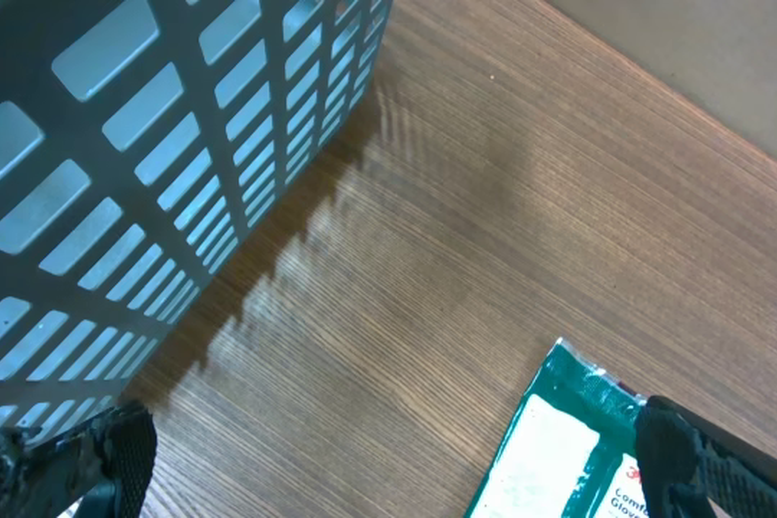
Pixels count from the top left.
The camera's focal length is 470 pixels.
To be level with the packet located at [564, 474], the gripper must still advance 5.7 in.
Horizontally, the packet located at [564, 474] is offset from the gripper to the right.
